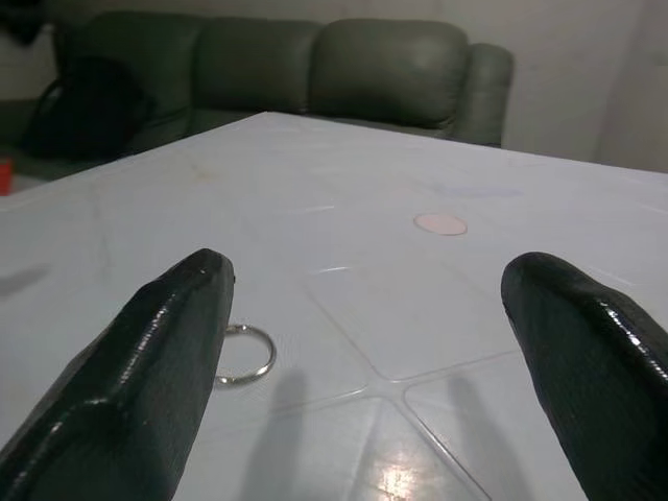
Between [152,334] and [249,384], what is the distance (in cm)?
15.4

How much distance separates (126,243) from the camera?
326 millimetres

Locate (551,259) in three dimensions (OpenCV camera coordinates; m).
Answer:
(0.047, 0.003, 0.090)

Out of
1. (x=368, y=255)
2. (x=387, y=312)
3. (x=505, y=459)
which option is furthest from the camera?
(x=368, y=255)

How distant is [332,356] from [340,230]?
0.166 metres

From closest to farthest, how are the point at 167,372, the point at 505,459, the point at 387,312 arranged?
the point at 167,372 < the point at 505,459 < the point at 387,312

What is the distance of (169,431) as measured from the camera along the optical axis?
0.067 meters

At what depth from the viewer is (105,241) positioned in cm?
32.8

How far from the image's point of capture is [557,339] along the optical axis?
0.257ft

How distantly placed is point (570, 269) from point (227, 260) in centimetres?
7.3

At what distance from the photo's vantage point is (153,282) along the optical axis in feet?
0.254

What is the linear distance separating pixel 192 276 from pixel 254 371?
148 mm

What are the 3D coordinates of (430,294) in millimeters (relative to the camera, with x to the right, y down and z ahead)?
(66, 33, 289)

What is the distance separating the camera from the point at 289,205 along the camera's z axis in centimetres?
41.9

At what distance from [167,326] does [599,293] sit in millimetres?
72

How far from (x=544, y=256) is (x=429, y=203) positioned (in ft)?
1.204

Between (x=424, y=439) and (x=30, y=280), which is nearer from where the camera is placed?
(x=424, y=439)

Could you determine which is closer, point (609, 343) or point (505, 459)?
point (609, 343)

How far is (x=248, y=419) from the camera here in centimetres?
18.9

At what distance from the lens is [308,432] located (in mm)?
185

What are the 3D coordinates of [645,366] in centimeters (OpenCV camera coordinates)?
(4.4, 1.7, 6.0)

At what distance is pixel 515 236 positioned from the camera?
0.386 metres

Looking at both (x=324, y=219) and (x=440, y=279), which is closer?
(x=440, y=279)
